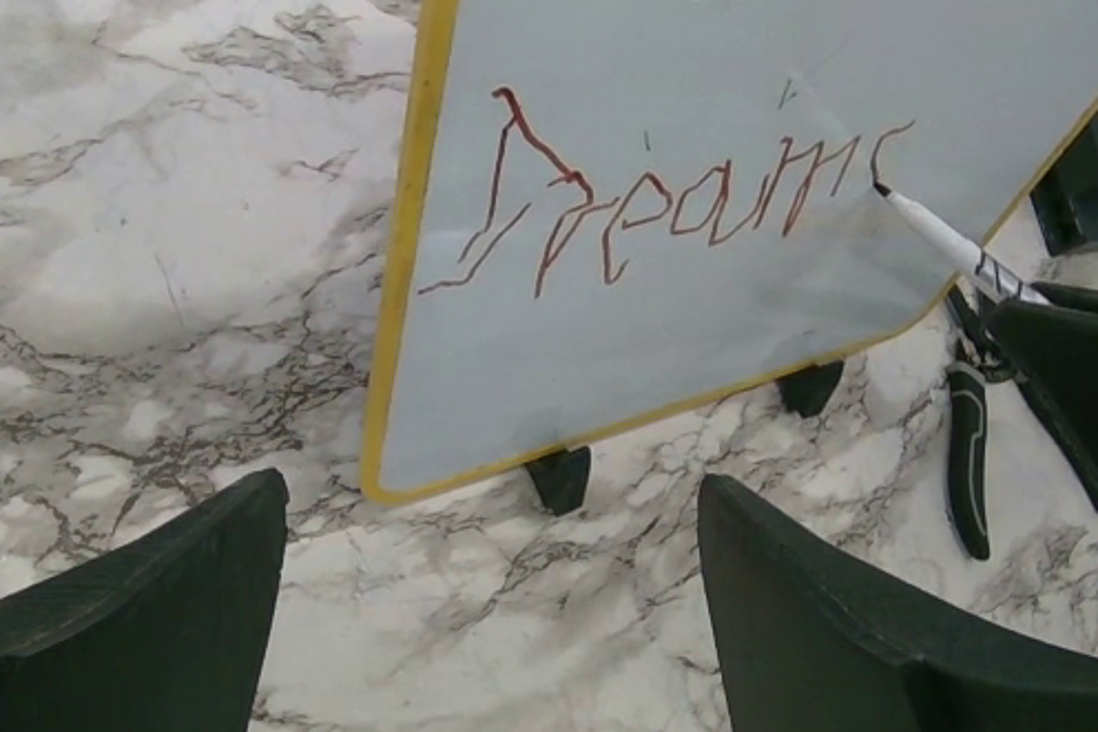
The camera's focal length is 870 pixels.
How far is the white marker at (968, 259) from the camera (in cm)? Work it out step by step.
True size ≈ 6.1 cm
Endpoints: (875, 186), (1019, 299)
Apparent size = sqrt((1019 - 875)^2 + (299 - 186)^2) = 183 px
Distance = focal length * true size / apparent size = 870 * 6.1 / 183 = 29.0 cm
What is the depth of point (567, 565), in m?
0.35
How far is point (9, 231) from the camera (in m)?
0.29
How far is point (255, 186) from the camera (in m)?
0.33
